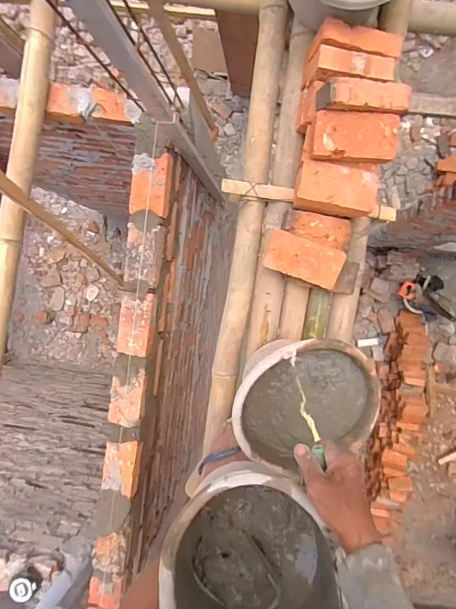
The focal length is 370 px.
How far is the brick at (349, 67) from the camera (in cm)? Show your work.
Edge pixels: (305, 66), (396, 61)
Real span ≈ 18.4 cm
Span in pixels = √((396 - 305)² + (66 - 61)²) = 91 px
Depth = focal length · real span / span in pixels = 370 · 18.4 / 91 = 74.8 cm
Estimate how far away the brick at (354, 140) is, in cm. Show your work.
Edge pixels: (310, 133), (397, 139)
Real span ≈ 16.9 cm
Span in pixels = √((397 - 310)² + (139 - 133)²) = 87 px
Depth = focal length · real span / span in pixels = 370 · 16.9 / 87 = 71.9 cm
